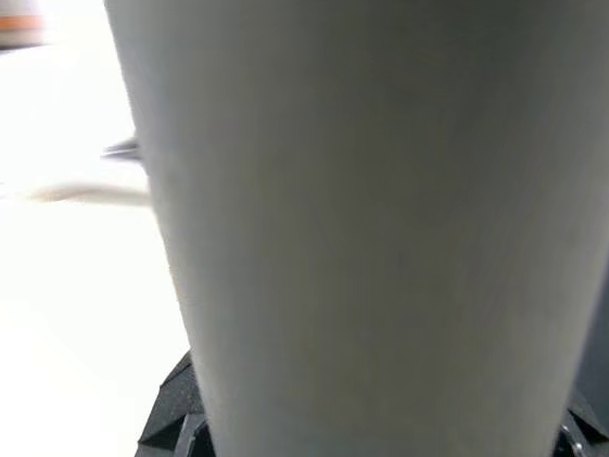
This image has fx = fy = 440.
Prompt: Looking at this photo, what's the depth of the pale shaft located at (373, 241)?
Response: About 0.045 m

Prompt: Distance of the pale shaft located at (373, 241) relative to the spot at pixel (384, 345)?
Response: About 0.012 m

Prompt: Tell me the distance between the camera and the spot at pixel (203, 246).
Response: About 0.051 m

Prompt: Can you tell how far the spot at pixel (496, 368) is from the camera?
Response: About 0.051 m

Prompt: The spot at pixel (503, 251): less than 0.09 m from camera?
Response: Yes

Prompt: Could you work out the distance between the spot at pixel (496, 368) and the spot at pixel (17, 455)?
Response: About 0.229 m

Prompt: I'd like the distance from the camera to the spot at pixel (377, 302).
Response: About 0.047 m

